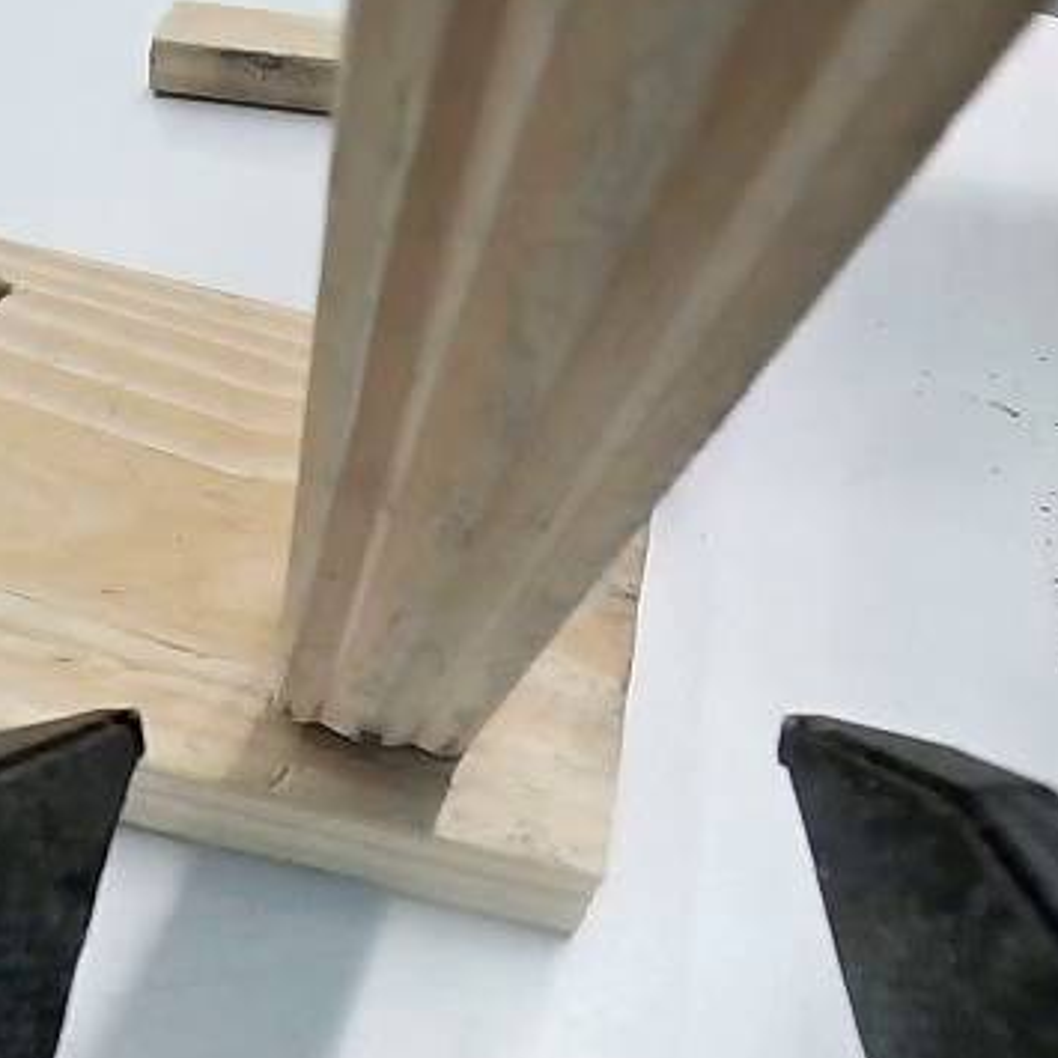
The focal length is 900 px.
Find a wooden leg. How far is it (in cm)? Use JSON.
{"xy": [645, 90], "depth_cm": 5.9}
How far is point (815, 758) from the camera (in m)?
0.089
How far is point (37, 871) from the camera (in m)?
0.076
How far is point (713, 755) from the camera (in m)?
0.207
